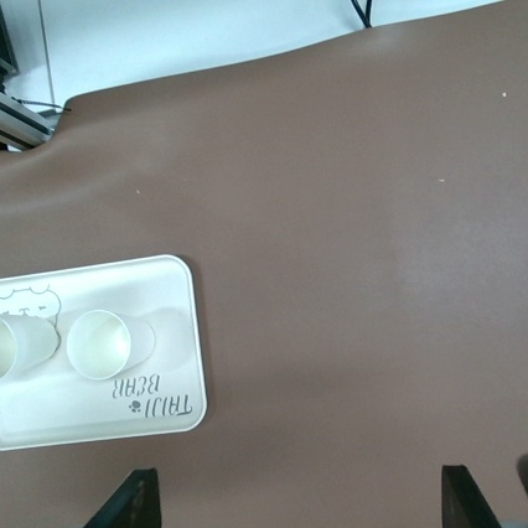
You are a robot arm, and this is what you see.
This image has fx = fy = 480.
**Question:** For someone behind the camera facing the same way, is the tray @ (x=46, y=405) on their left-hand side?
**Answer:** Yes

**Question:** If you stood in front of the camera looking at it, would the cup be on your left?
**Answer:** No

